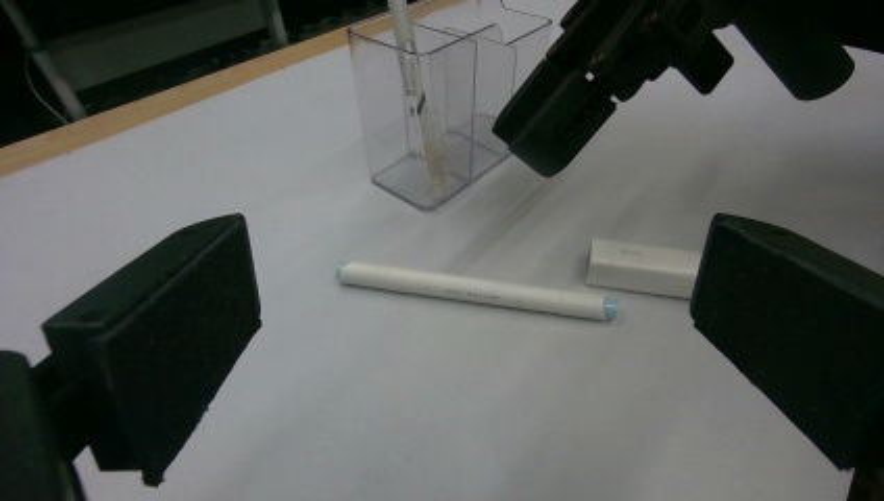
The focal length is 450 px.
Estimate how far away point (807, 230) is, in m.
0.271
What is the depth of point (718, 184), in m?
0.307
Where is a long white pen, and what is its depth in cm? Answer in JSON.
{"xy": [580, 305], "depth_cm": 22.5}
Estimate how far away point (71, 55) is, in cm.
133.1
